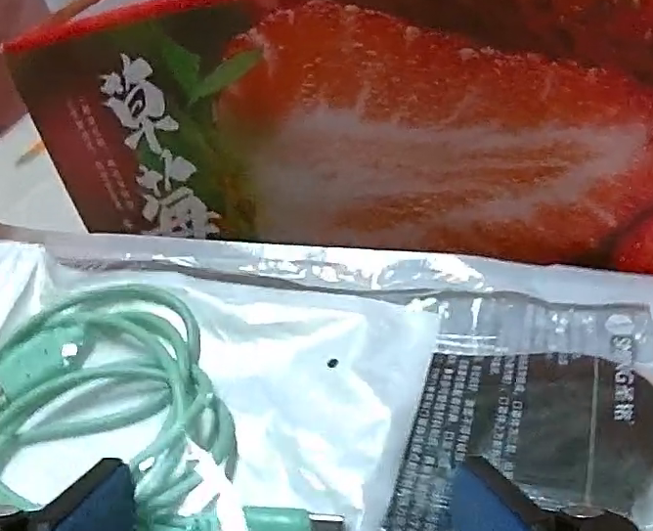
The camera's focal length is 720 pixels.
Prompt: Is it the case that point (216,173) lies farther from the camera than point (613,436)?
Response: Yes

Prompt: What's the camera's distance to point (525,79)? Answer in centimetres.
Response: 20.3 centimetres

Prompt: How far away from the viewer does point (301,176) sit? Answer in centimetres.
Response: 25.5 centimetres

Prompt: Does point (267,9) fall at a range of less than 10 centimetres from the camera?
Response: No

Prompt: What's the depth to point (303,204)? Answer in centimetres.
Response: 26.3 centimetres

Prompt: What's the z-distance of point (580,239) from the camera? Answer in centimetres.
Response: 23.1 centimetres

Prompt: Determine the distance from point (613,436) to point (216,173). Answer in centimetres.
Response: 16.9 centimetres

